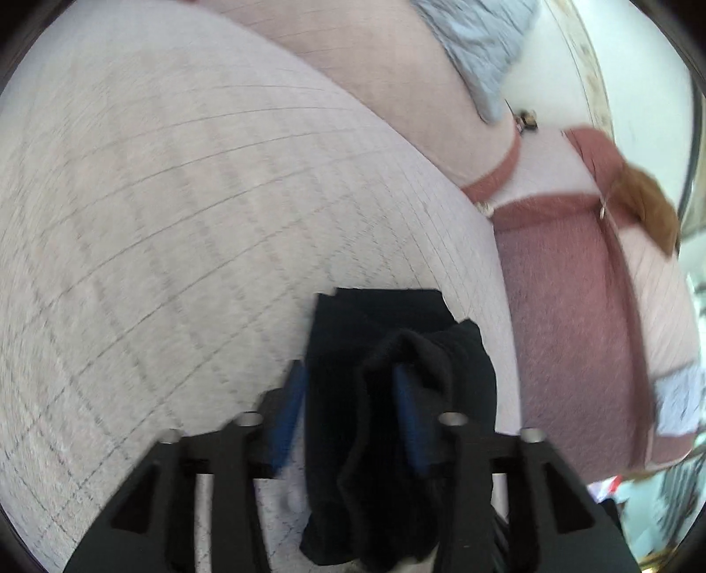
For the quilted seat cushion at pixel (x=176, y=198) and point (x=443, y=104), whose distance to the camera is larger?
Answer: Point (x=443, y=104)
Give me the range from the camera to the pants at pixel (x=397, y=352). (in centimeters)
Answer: Approximately 14.3cm
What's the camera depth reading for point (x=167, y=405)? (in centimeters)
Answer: Approximately 9.6cm
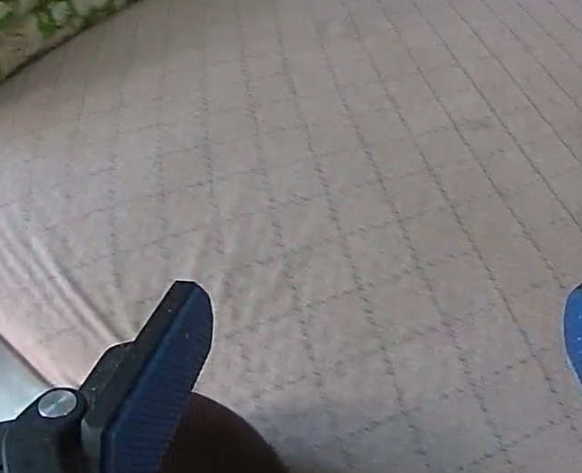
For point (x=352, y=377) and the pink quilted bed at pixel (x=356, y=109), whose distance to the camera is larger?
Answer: The pink quilted bed at pixel (x=356, y=109)
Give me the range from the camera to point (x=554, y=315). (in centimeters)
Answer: Approximately 26.0cm
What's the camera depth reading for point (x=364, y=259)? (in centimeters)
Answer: Approximately 30.0cm
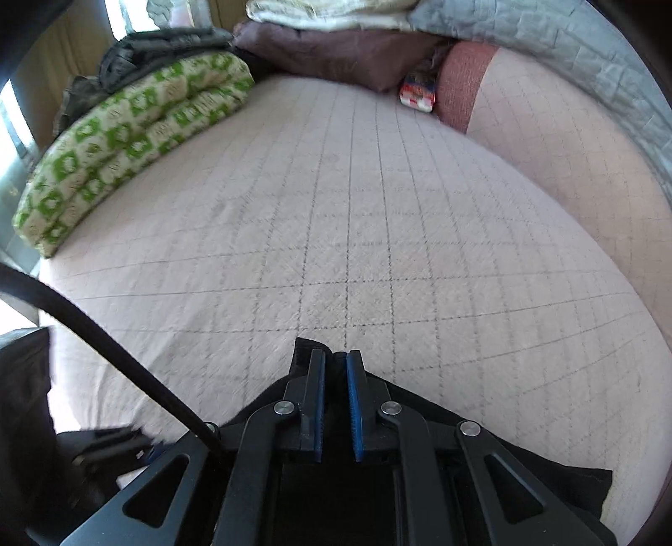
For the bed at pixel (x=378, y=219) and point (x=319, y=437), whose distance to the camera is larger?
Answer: The bed at pixel (x=378, y=219)
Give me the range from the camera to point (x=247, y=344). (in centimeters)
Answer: Approximately 13.8cm
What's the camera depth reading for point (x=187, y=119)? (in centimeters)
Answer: Approximately 29.4cm
